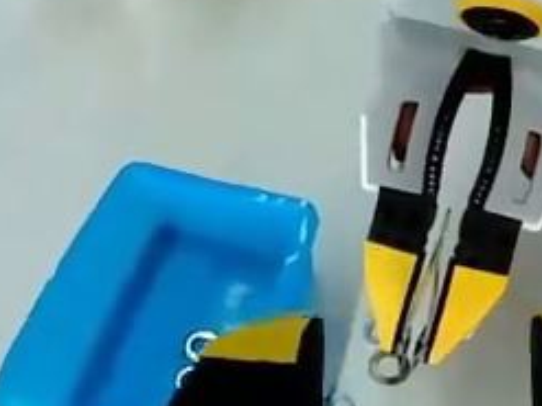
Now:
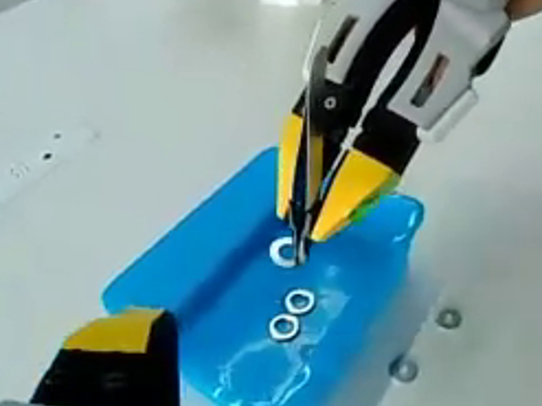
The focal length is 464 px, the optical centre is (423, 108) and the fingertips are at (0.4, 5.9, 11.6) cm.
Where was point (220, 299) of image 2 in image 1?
[117, 361]
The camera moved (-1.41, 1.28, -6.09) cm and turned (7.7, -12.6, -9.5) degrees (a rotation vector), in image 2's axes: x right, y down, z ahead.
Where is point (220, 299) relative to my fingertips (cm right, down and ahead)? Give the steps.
In image 1: (117, 361)
Lens distortion: too large to triangulate
Depth by eye ≈ 25.6 cm
Right of the camera ≈ -12.8 cm
Down from the camera ≈ 12.1 cm
Offset = (right, down, depth) - fingertips = (-12.8, 12.1, 25.6) - (0.4, 5.9, 11.6) = (-13.2, 6.2, 14.0) cm
Is that point where the fingertips would close? no
